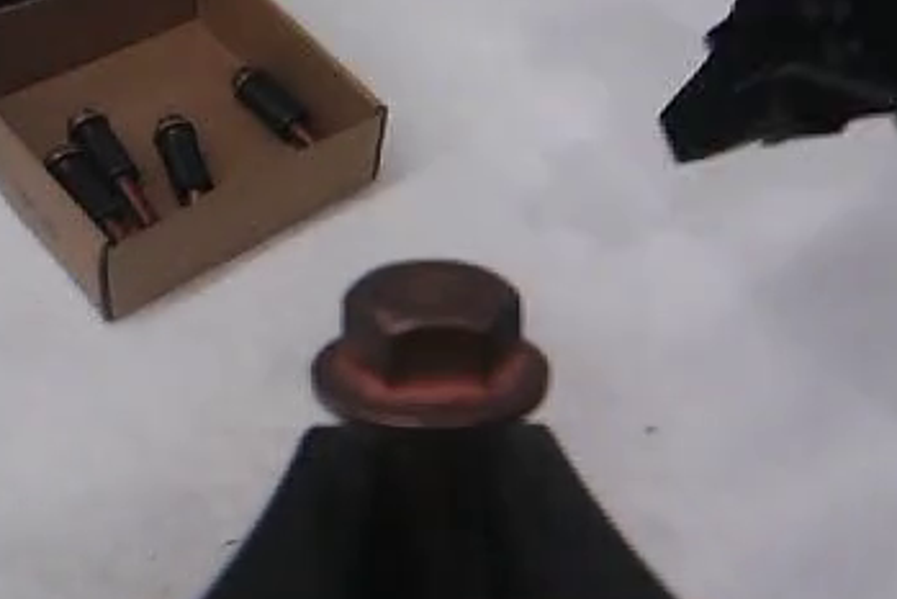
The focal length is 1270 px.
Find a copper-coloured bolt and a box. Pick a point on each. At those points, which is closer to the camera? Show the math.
Copper-coloured bolt: pixel (430, 350), depth ~ 10.4 cm
Box: pixel (145, 42), depth ~ 66.1 cm
Compare the depths: 10.4 < 66.1
Closer: copper-coloured bolt
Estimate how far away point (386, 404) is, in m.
0.103
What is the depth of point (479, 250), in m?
0.596
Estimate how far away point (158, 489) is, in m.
0.494
